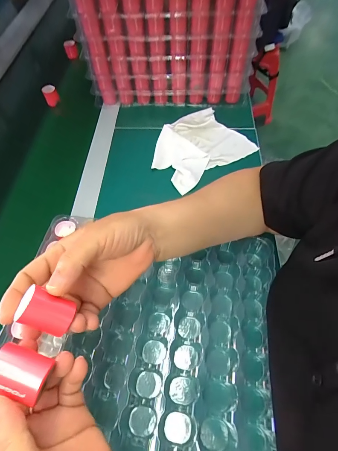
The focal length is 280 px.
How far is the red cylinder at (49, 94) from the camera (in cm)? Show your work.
Opposite edges: (46, 85), (55, 106)
Real size ≈ 5.6 cm
Apparent size = √((55 - 46)² + (106 - 85)²) = 23 px
Depth = focal length × real size / apparent size = 280 × 5.6 / 23 = 68.2 cm
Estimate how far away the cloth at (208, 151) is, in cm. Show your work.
Opposite edges: (151, 168), (258, 147)
Real size ≈ 21.8 cm
Apparent size = √((258 - 151)² + (168 - 147)²) = 109 px
Depth = focal length × real size / apparent size = 280 × 21.8 / 109 = 56.0 cm
